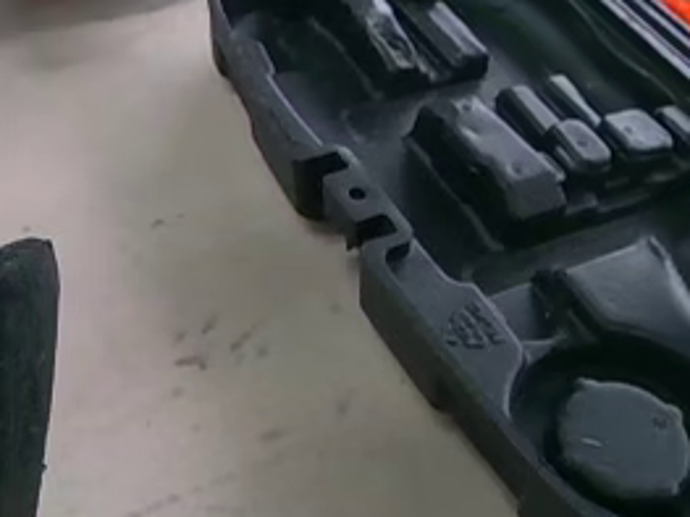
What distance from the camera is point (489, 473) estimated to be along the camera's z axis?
0.865 ft

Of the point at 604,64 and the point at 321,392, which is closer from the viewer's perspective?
the point at 321,392

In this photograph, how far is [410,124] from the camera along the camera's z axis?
333mm

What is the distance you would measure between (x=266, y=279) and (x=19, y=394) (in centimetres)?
20.8

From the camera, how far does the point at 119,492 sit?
0.822 feet

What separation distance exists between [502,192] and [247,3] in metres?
0.116

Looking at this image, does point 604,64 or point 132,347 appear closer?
point 132,347

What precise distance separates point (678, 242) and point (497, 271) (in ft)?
0.188

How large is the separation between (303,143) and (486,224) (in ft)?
0.193

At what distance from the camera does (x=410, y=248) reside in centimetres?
28.2

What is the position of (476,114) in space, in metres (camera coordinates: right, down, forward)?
(0.041, -0.045, 0.323)

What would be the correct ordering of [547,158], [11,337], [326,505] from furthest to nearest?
[547,158], [326,505], [11,337]

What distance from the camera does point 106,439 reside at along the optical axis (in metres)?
0.260

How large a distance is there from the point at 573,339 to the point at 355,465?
65 millimetres

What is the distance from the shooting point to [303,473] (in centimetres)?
25.9

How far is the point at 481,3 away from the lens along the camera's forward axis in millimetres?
376

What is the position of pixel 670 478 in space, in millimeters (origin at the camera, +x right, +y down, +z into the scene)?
(76, 51, 250)

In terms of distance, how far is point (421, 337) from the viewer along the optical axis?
0.266 m

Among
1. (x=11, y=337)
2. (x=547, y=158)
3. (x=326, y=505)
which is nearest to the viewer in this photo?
(x=11, y=337)

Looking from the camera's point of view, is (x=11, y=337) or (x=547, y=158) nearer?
(x=11, y=337)

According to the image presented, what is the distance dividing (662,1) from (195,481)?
24.1 centimetres

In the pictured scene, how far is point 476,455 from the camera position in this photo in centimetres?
26.7

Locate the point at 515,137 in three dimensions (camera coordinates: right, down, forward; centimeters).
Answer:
(5.2, -3.7, 31.8)
